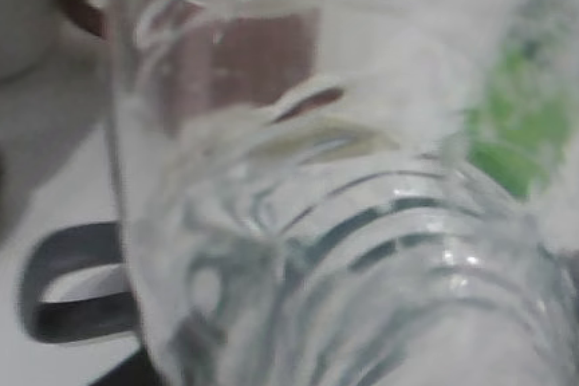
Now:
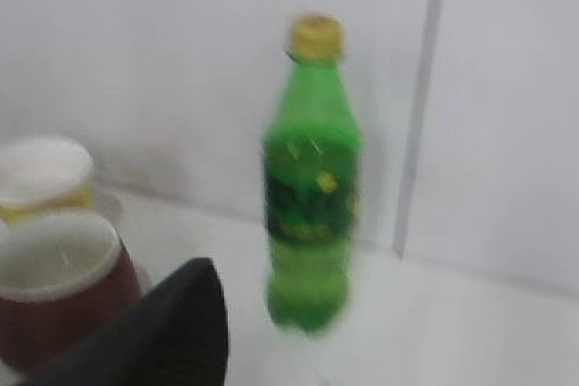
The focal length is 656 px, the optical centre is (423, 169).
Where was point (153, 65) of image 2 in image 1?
out of view
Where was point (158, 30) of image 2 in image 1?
out of view
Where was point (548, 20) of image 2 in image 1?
out of view
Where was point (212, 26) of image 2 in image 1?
out of view
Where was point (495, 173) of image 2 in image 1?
out of view
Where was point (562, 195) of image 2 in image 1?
out of view
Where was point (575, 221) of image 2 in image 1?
out of view
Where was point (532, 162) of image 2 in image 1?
out of view
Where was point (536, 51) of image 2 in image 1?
out of view
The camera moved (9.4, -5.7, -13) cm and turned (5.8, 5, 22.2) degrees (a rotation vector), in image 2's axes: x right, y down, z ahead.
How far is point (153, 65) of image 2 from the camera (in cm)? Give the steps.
In image 1: out of view, so can't triangulate
Estimated depth ≈ 49.4 cm
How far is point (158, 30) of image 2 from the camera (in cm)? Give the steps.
In image 1: out of view, so can't triangulate
Estimated depth ≈ 47.4 cm
